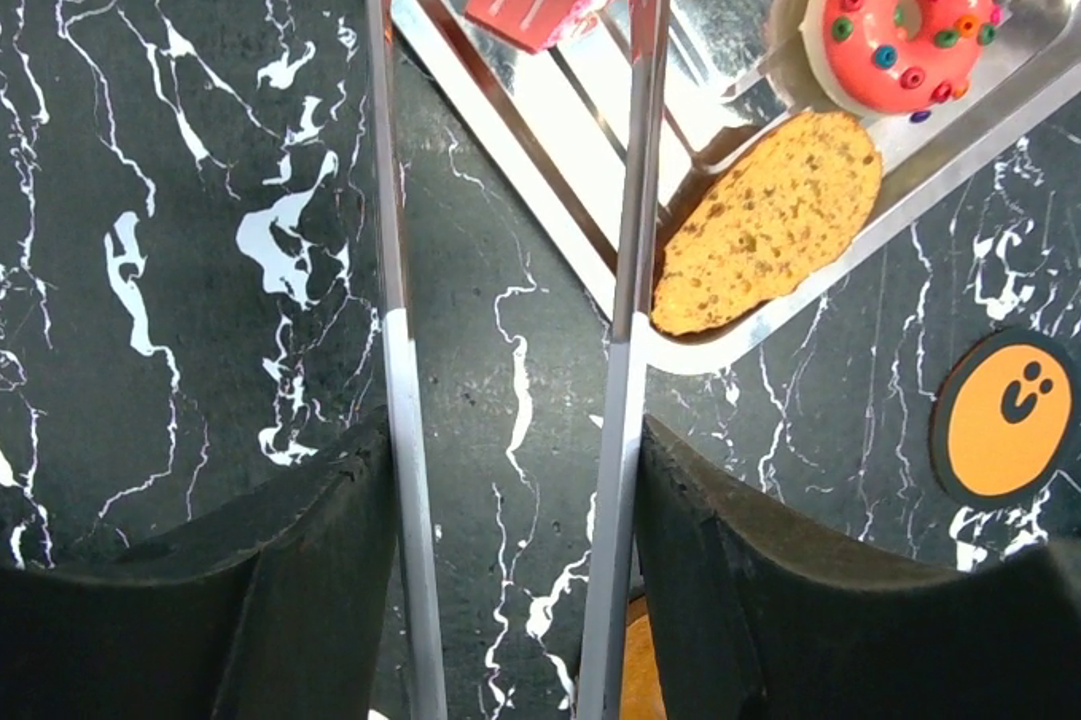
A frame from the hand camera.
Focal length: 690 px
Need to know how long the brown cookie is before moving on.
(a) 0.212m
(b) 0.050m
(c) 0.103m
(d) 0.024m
c

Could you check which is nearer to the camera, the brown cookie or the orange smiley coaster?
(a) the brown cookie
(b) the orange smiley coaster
a

